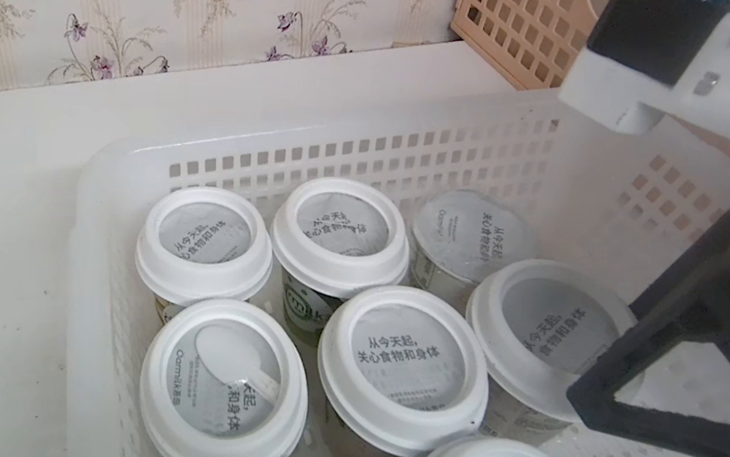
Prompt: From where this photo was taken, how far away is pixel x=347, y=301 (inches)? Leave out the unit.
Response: 10.6

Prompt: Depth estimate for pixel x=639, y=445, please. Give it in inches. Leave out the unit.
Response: 14.3

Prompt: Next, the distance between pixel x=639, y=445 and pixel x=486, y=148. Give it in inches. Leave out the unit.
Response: 6.6

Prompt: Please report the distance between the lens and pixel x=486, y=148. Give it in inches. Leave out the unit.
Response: 14.9

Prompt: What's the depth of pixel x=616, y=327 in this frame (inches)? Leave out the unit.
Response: 12.1

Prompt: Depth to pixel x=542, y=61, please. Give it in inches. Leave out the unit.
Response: 22.3

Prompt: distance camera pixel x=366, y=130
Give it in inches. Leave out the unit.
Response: 13.6

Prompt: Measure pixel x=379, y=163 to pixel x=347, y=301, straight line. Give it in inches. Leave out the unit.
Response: 4.4

